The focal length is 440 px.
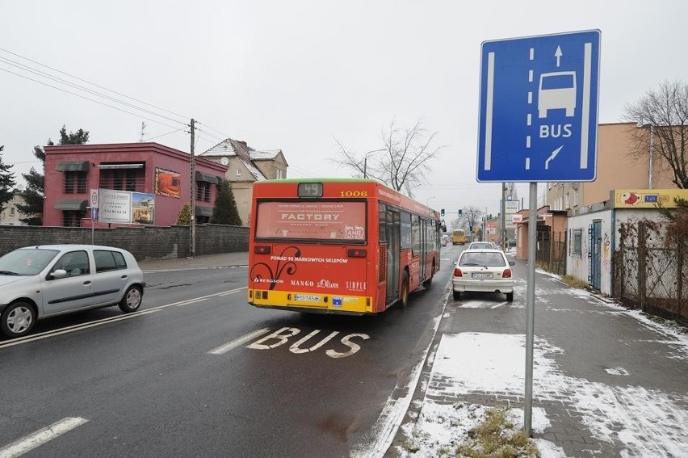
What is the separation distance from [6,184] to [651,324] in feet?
188

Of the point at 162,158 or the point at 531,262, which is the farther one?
the point at 162,158

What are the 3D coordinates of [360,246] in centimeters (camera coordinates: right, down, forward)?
(31, 33, 825)

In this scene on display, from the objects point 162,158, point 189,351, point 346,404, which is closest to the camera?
point 346,404

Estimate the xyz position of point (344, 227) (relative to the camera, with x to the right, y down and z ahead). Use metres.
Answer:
(0.01, -0.03, 8.41)

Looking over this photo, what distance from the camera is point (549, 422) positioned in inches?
167

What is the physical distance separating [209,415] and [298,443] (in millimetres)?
1112

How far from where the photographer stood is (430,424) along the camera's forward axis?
13.9 feet

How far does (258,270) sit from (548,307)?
25.0ft

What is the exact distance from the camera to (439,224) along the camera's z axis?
60.3ft

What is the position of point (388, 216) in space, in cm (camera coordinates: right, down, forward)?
(91, -27, 916)

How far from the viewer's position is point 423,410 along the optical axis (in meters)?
4.58

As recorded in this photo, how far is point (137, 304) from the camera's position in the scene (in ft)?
33.5

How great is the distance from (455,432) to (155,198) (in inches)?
1323

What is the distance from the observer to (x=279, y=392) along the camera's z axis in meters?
5.27

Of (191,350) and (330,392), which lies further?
(191,350)

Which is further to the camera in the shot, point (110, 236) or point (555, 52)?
point (110, 236)

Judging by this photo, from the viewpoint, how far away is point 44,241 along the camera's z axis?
68.3ft

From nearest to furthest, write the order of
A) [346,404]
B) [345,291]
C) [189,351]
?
[346,404], [189,351], [345,291]

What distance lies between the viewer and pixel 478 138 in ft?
13.0

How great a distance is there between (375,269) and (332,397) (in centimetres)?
336

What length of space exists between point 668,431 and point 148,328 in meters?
8.01

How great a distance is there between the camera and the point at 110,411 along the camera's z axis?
455 centimetres
